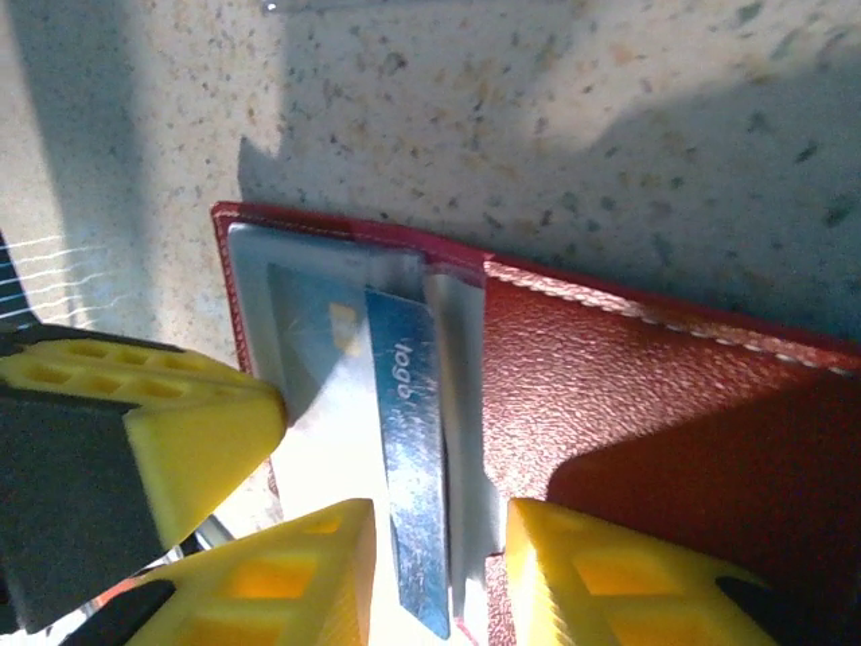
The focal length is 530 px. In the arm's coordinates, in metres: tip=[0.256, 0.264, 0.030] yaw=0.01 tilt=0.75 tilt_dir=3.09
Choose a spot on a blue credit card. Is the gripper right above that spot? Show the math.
Blue credit card: pixel (398, 322)
Spot straight below the gripper: (488, 485)
Error right in the picture ≈ -0.020 m
Error up in the picture ≈ 0.030 m
Picture right, in the arm's axes = (cos(yaw), sin(yaw)) = (cos(0.01), sin(0.01)) = (1.000, 0.010)
Picture up, in the arm's axes = (-sin(yaw), cos(yaw)) = (-0.010, 1.000)
Move = error right * picture right + error up * picture up = -0.020 * (1.000, 0.010) + 0.030 * (-0.010, 1.000) = (-0.020, 0.030) m
Target = tip + move = (0.256, 0.264) + (-0.020, 0.030) = (0.236, 0.294) m
Length of the move = sqrt((-0.020)^2 + 0.030^2) = 0.036 m
Lined up (within 0.02 m)? 0.036 >= 0.02, so no
